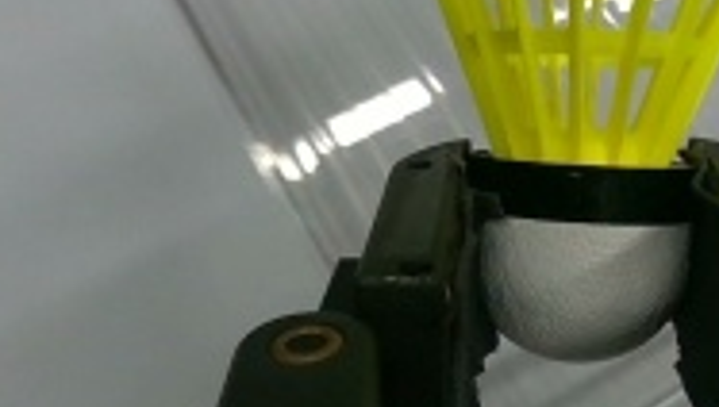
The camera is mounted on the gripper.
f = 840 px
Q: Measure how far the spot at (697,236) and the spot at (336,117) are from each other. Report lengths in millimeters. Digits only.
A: 143
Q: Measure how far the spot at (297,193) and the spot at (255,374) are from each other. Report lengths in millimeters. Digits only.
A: 149
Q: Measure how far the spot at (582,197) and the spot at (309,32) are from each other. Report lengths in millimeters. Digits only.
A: 154
